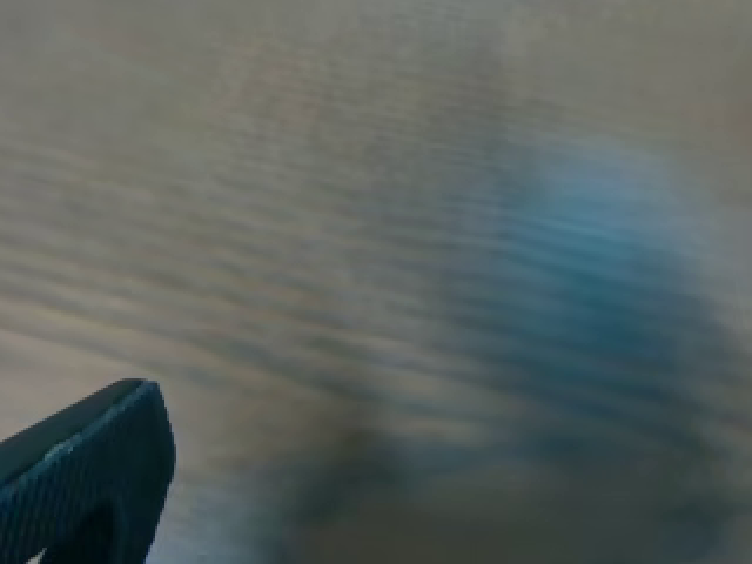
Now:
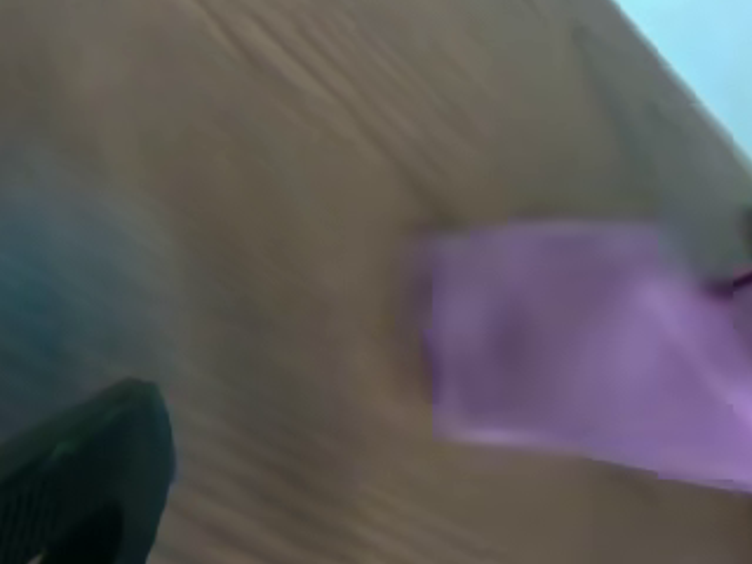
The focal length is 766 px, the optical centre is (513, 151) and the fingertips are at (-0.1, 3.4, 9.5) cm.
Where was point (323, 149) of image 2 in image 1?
[742, 13]
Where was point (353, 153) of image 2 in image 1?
out of view
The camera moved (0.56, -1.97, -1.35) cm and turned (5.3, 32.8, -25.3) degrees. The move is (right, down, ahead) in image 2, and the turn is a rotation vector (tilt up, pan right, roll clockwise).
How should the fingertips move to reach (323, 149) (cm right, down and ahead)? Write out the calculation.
Same point in image 1: (742, 13)
Lens distortion: small
With the camera's turn undone = (742, 13) rotated by (-5.3, -32.8, 25.3) degrees = (326, 98)
Parallax in y = 98 - 149 = -51 px
Pixels from centre = 98 - 151 = -53 px
Depth = (focal length * move down - pixels from centre * move ahead) / parallax = (766 * (-1.97) - (-53) * (-1.35)) / (-51) = (-1509.02 - 71.55) / (-51) = -1580.57 / (-51) = 31.0 cm
Right of the camera = (x - centre x) * depth / focal length = (323 - 513) * 31.0 / 766 = -7.7 cm
Down from the camera = (y - centre y) * depth / focal length = (149 - 151) * 31.0 / 766 = -0.1 cm
From the fingertips = (right, down, depth) - fingertips = (-7.7, -0.1, 31.0) - (-0.1, 3.4, 9.5) = (-7.6, -3.5, 21.5) cm
Is that point where the fingertips would close? no
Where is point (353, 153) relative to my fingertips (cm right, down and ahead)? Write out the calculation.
Same point in image 1: out of view, so can't triangulate
Depth ~ 33.1 cm
Right of the camera = (x - centre x) * depth / focal length = (353 - 513) * 33.1 / 766 = -6.9 cm
Down from the camera = (y - centre y) * depth / focal length = (153 - 151) * 33.1 / 766 = 0.1 cm
From the fingertips = (right, down, depth) - fingertips = (-6.9, 0.1, 33.1) - (-0.1, 3.4, 9.5) = (-6.8, -3.3, 23.6) cm
Is that point where the fingertips would close? no
